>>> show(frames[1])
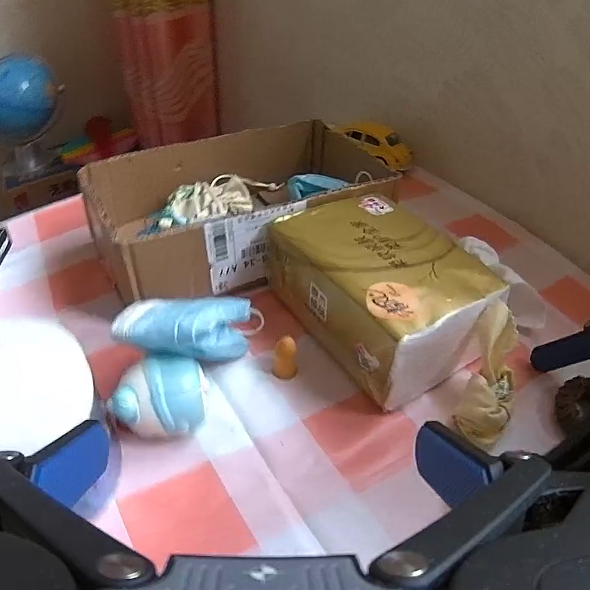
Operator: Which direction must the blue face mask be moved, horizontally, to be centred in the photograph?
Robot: right
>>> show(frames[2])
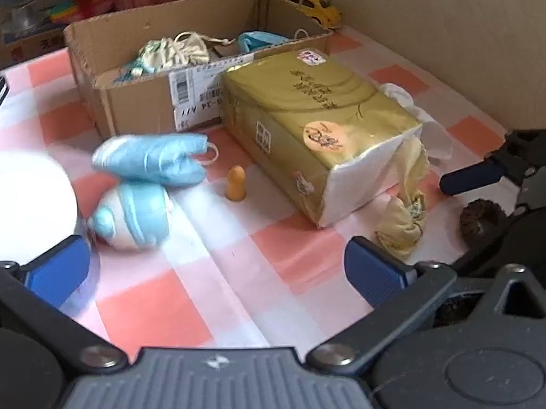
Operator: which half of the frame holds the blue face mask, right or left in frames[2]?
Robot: left
